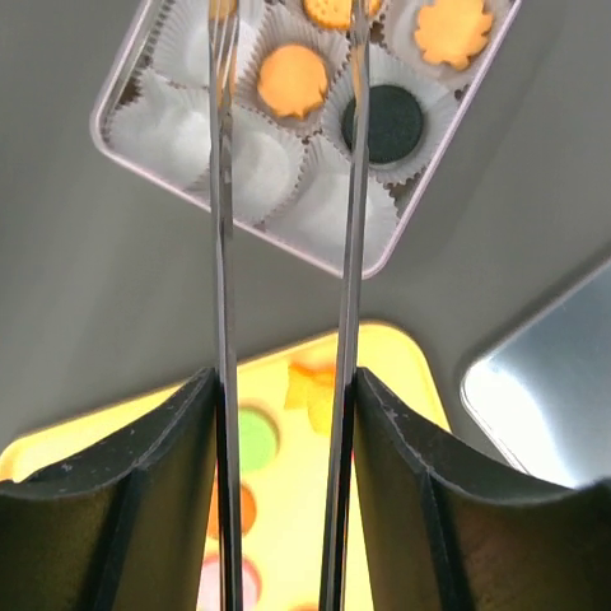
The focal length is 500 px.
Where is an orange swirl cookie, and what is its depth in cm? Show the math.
Pixel: (452, 26)
Edges: (414, 35), (486, 35)
Apparent size = 486 − 414 = 72 px
True size ≈ 4.0 cm
Depth = focal length × true size / apparent size = 500 × 4.0 / 72 = 27.8 cm
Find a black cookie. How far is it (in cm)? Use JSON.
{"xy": [395, 117], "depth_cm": 29.1}
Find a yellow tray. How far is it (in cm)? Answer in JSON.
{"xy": [285, 387], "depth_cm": 32.2}
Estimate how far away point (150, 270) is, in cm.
33.5
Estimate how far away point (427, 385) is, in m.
0.308
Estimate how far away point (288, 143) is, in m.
0.295
